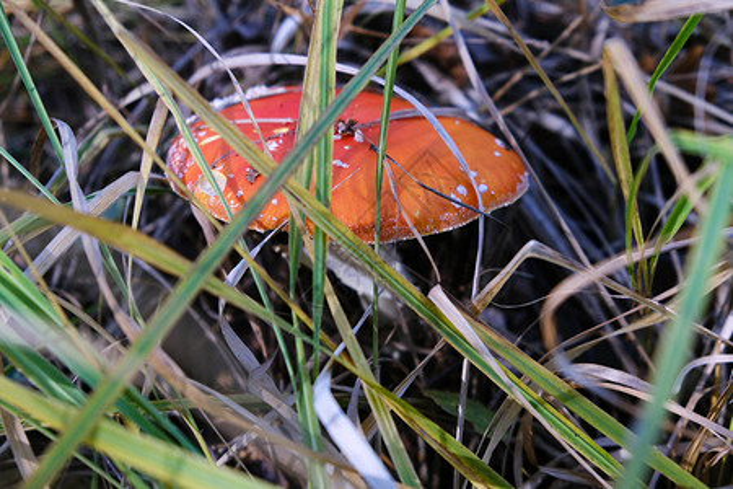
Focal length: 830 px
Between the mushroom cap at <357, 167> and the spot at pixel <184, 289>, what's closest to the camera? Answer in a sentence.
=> Between the mushroom cap at <357, 167> and the spot at pixel <184, 289>, the one closer to the camera is the spot at pixel <184, 289>.
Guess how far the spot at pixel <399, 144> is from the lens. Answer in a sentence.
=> From the lens, the spot at pixel <399, 144> is about 12.0 inches away.
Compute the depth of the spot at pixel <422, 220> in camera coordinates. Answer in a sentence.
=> The spot at pixel <422, 220> sits 11.2 inches from the camera.
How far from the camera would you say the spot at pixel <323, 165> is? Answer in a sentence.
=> The distance between the camera and the spot at pixel <323, 165> comes out to 9.1 inches.
